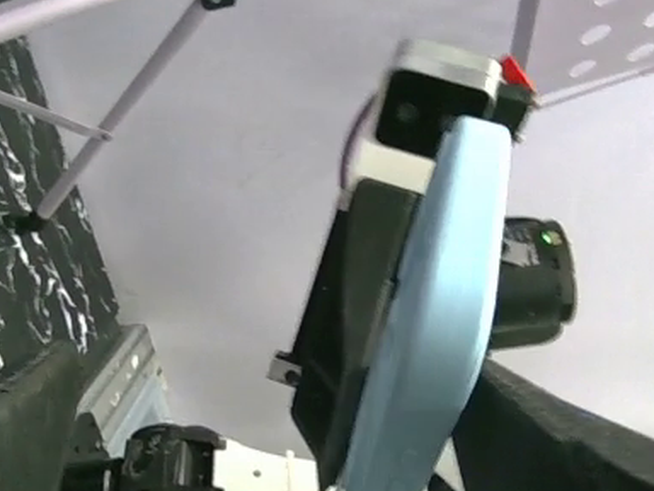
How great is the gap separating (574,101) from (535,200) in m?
0.106

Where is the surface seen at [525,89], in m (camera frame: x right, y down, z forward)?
(0.078, -0.061, 0.273)

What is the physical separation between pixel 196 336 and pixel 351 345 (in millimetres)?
614

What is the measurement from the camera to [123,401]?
731 millimetres

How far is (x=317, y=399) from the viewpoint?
0.864 feet

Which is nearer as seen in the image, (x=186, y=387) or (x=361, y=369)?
(x=361, y=369)

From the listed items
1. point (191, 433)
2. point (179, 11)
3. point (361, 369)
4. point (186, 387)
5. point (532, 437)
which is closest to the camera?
point (532, 437)

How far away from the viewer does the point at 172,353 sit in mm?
829

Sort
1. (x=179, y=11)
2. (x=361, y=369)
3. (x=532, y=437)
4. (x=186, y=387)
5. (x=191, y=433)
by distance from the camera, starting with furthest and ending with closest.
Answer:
1. (x=186, y=387)
2. (x=179, y=11)
3. (x=191, y=433)
4. (x=361, y=369)
5. (x=532, y=437)

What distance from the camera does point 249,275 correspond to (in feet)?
2.559

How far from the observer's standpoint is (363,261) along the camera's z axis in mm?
252

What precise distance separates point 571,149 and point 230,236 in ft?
1.225

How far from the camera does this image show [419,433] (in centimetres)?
12.5

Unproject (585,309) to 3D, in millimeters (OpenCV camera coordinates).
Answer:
(289, 73, 772)

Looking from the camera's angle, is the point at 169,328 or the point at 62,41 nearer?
the point at 62,41

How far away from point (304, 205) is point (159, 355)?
10.93 inches

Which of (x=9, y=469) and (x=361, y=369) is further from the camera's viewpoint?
(x=361, y=369)

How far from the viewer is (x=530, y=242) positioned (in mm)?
348

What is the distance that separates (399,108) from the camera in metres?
0.273

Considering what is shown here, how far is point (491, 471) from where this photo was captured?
119mm

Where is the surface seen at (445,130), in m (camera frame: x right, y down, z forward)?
(0.047, -0.046, 0.276)

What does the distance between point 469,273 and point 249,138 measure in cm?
62.3

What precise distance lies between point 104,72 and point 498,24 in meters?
0.409
